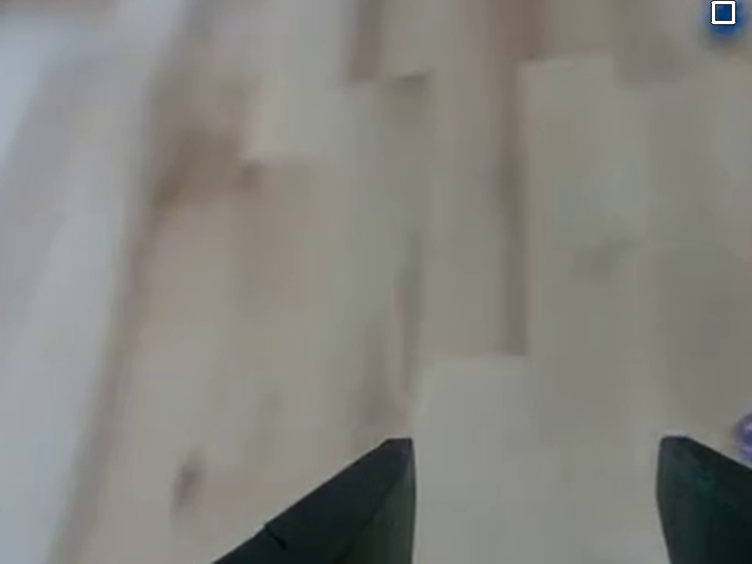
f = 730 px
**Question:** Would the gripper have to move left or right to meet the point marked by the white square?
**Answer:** Right.

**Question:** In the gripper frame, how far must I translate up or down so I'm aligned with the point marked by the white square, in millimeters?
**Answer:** Up by 82 millimetres.

